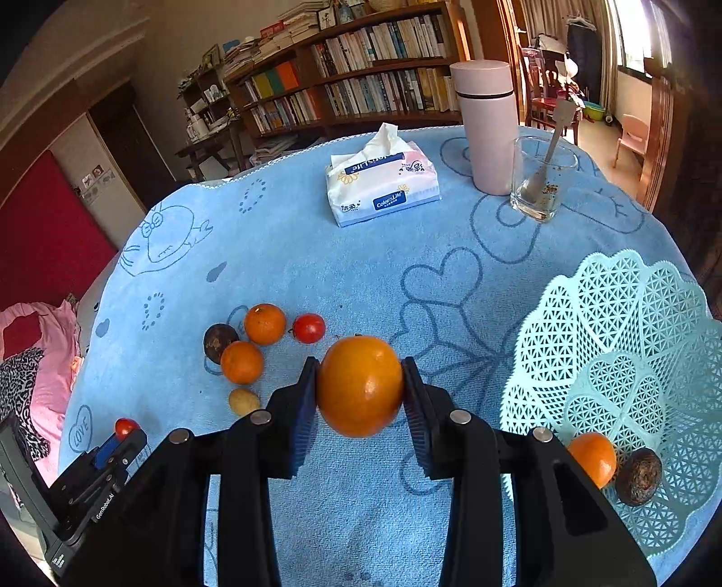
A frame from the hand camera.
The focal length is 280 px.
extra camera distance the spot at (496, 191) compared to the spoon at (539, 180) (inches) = 2.6
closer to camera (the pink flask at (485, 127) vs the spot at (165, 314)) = pink flask at (485, 127)
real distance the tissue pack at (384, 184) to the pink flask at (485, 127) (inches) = 5.1
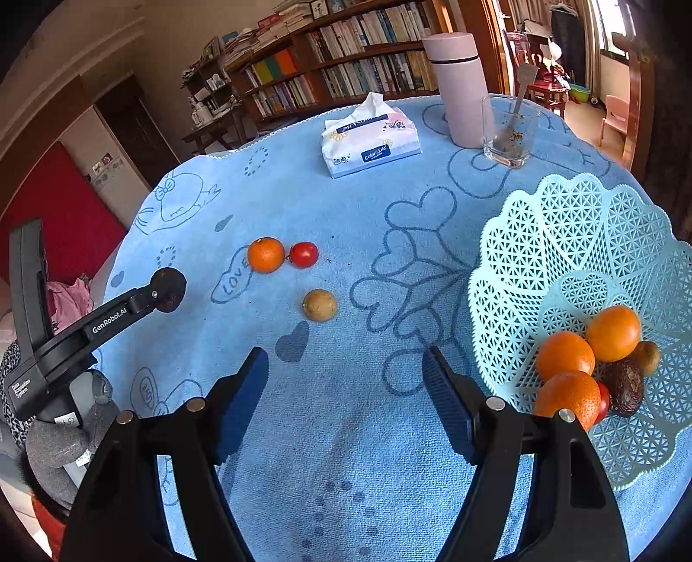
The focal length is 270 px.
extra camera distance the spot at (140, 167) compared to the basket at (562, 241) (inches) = 105.9
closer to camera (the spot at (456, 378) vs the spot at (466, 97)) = spot at (456, 378)
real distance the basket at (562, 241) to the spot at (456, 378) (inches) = 6.6
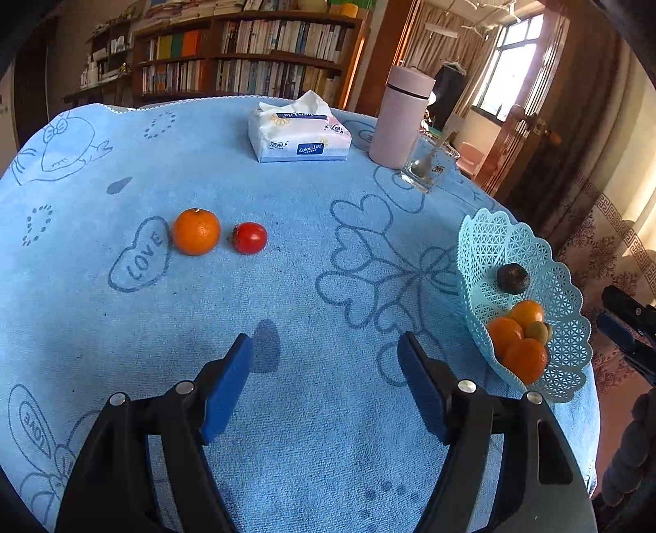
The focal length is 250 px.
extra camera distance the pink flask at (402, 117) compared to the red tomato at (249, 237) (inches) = 4.1
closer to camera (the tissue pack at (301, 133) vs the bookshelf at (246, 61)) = tissue pack
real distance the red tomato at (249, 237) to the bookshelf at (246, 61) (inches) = 55.7
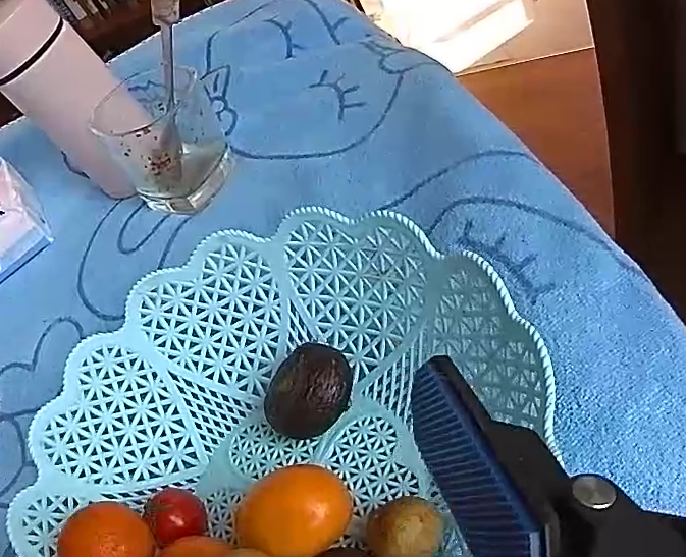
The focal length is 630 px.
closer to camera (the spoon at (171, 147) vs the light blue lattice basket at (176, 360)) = light blue lattice basket
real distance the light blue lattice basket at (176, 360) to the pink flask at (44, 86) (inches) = 8.0
